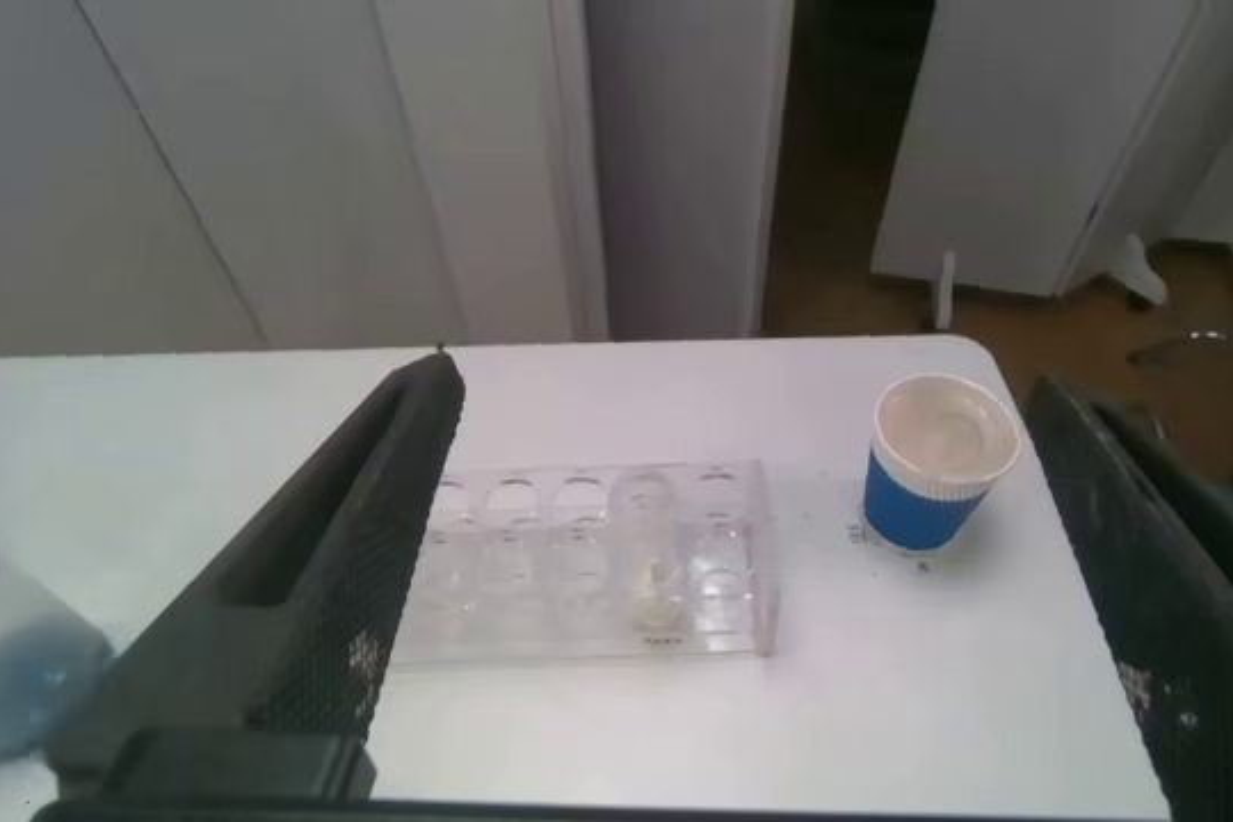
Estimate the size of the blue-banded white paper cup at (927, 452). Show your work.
Actual size ≈ 10.1 cm
Edges: (868, 524), (980, 389)
Size in pixels = √((980 − 868)² + (524 − 389)²) = 175 px
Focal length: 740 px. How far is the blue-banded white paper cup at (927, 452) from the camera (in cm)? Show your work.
Distance from the camera = focal length × actual size / size in pixels = 740 × 10.1 / 175 = 42.7 cm
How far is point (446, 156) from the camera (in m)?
1.122
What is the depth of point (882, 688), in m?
0.392
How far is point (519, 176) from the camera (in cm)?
100.7
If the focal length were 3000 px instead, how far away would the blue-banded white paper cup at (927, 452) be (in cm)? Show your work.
Distance from the camera = focal length × actual size / size in pixels = 3000 × 10.1 / 175 = 173.1 cm
